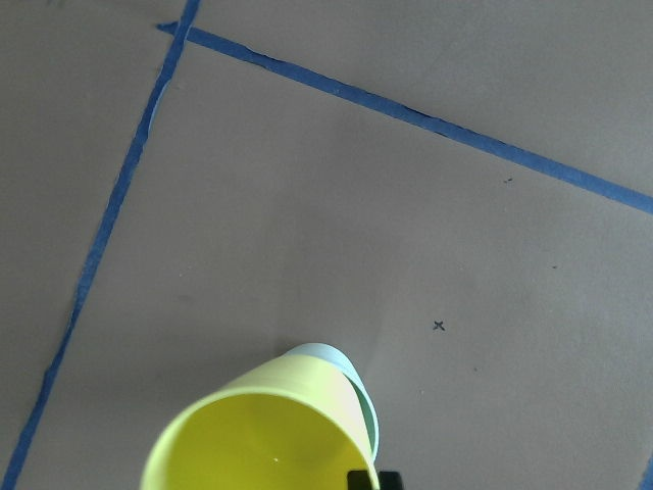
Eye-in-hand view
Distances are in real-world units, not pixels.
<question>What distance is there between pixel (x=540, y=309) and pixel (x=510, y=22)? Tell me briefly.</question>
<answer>It comes to 19.1 cm.</answer>
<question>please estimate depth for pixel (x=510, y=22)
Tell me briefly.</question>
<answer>Roughly 31.2 cm.</answer>
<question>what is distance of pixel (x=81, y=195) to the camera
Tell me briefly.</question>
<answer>Roughly 32.7 cm.</answer>
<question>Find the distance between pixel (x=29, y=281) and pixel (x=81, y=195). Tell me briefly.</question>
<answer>That's roughly 7.1 cm.</answer>
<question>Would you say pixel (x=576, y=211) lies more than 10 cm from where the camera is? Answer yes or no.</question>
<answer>Yes.</answer>
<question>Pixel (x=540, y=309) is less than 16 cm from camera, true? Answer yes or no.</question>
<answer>No.</answer>
